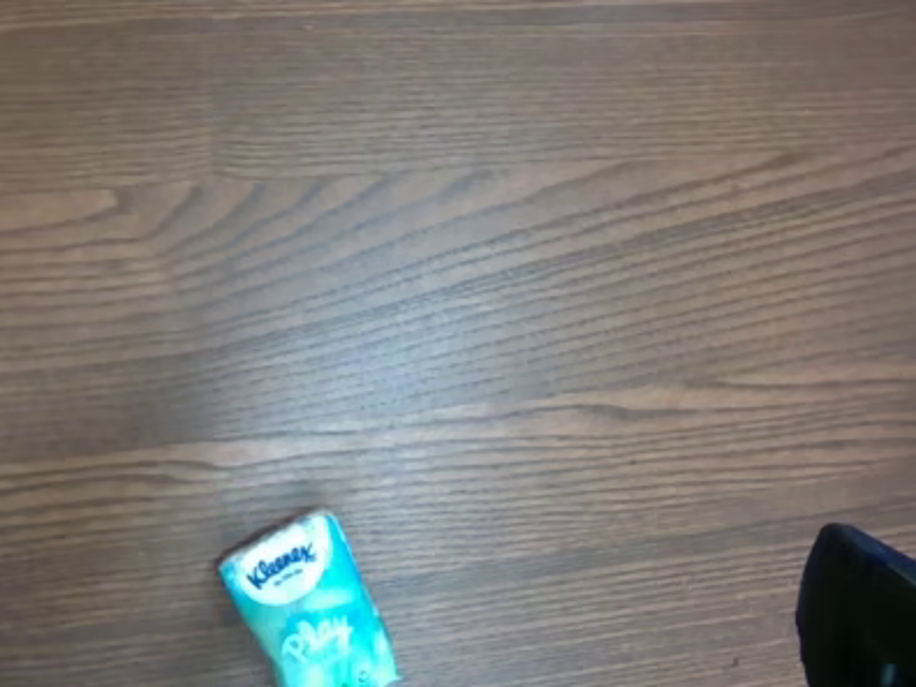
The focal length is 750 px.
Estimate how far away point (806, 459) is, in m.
0.38
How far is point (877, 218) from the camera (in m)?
0.42
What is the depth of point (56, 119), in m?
0.36
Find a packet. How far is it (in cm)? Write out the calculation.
Pixel: (292, 577)
Endpoints: (259, 641), (366, 591)
Size in the image = √((366 - 259)² + (641 - 591)²) = 118 px
Physical size ≈ 4.7 cm
Distance from the camera = focal length · physical size / size in the image = 750 · 4.7 / 118 = 29.9 cm
